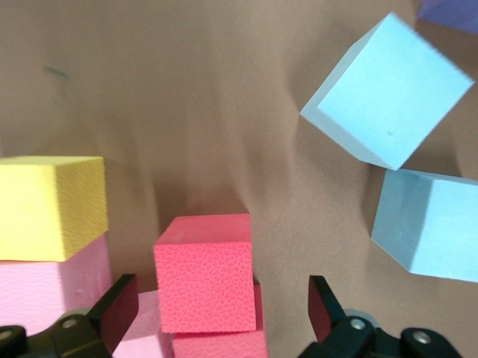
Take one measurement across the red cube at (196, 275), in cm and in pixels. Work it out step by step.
Physical size ≈ 5.4 cm
Endpoints: (157, 278), (252, 272)
Apparent size = √((252 − 157)² + (278 − 272)²) = 95 px
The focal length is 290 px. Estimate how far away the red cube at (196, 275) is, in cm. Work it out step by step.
Distance = focal length × physical size ÷ apparent size = 290 × 5.4 ÷ 95 = 16.5 cm
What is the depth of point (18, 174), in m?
0.168
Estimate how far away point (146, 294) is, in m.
0.242
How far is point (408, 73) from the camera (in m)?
0.156
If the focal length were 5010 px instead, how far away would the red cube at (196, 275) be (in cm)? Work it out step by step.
Distance = focal length × physical size ÷ apparent size = 5010 × 5.4 ÷ 95 = 284.8 cm
